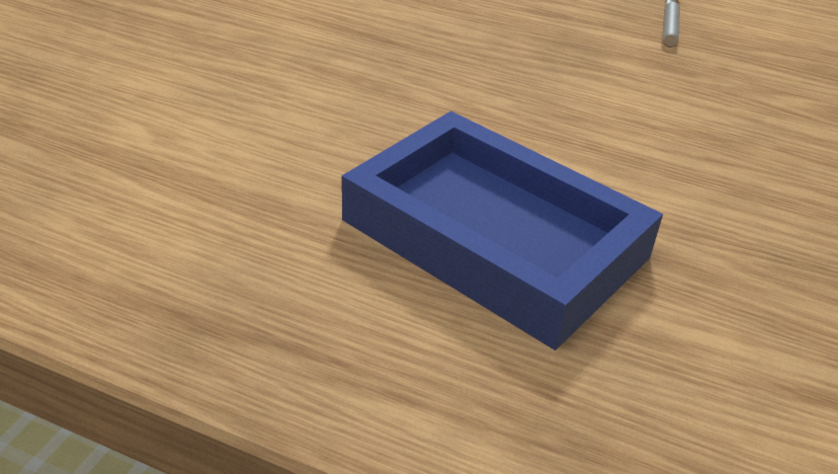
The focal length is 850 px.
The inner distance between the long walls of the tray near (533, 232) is 38 mm.
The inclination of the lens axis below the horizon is 40°.
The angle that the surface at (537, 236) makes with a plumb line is 90°.
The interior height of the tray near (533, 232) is 10 mm.
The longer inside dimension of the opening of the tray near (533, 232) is 67 mm.
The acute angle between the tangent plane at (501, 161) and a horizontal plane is 90°.
